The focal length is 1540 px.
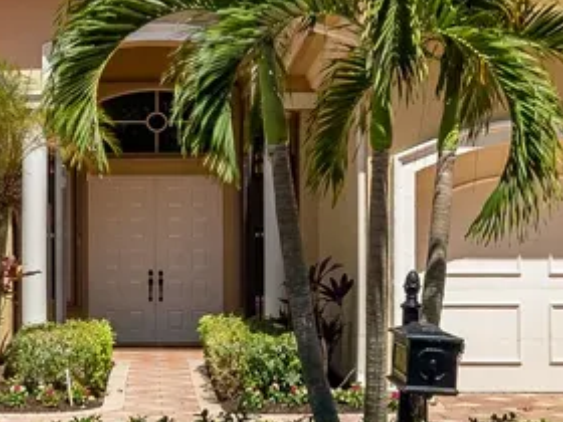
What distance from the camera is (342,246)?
1335 cm

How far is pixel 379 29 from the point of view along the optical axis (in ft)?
22.3

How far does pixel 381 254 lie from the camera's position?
753cm

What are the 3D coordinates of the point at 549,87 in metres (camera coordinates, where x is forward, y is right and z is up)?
(7.08, 1.19, 0.57)

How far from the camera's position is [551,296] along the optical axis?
486 inches

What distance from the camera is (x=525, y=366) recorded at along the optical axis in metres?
12.3

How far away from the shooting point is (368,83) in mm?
7069

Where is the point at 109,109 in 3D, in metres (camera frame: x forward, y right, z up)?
(16.93, -1.93, 1.13)

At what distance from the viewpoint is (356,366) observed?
1267cm

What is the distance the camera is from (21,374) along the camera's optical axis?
38.3 ft

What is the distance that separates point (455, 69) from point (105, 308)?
33.3ft

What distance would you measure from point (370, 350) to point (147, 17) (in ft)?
7.06

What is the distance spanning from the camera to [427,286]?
7.49m

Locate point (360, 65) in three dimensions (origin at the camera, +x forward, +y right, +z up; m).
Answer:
(7.15, 0.35, 0.68)
